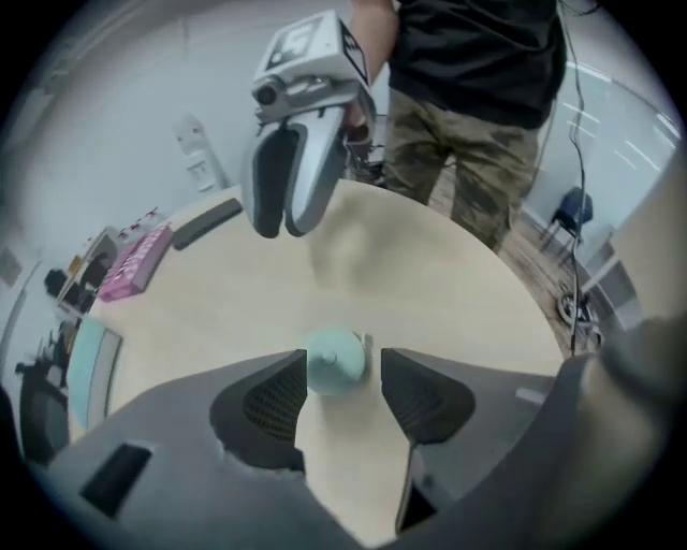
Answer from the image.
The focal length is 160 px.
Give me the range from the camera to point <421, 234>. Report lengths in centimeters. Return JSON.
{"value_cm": 19.5}
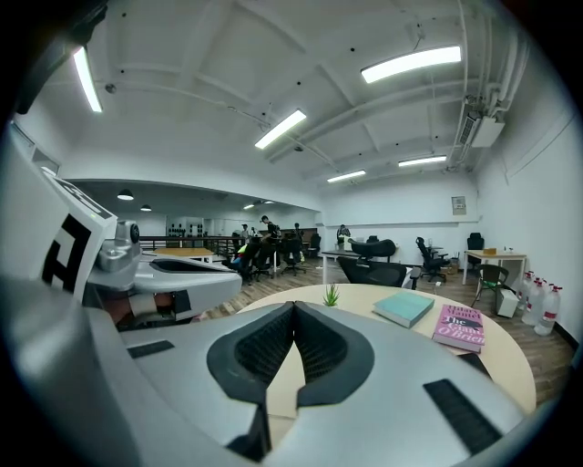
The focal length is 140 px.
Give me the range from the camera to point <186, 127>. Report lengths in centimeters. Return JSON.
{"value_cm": 212.9}
